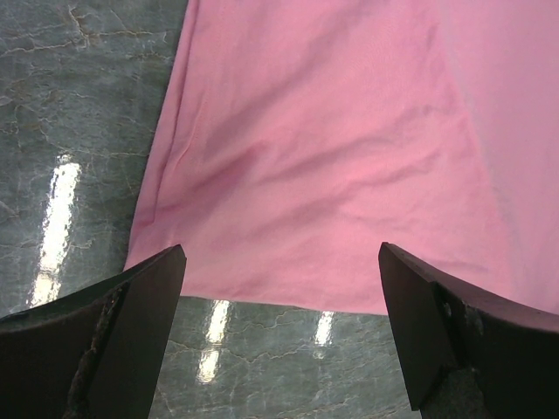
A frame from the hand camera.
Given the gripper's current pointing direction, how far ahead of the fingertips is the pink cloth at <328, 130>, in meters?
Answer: 0.131 meters.
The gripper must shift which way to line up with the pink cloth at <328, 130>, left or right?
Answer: Right.
